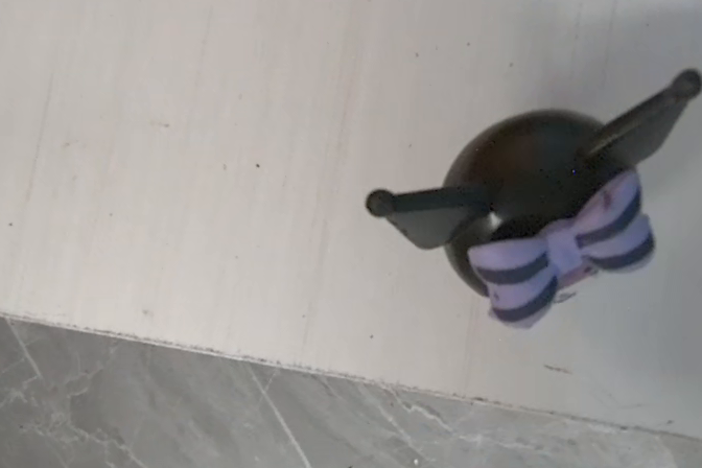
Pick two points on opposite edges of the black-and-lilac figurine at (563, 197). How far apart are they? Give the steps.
True size ~ 2.9 cm
Edge pixels: (519, 115), (603, 271)
Apparent size = sqrt((603 - 519)**2 + (271 - 115)**2) = 177 px
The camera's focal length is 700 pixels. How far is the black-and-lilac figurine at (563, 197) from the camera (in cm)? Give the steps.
Distance from the camera = focal length * true size / apparent size = 700 * 2.9 / 177 = 11.5 cm
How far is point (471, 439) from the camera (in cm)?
23.0
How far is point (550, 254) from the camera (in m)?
0.114
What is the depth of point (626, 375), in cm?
16.3
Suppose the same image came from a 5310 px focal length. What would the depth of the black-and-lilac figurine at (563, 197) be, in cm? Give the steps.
Distance from the camera = focal length * true size / apparent size = 5310 * 2.9 / 177 = 87.0 cm
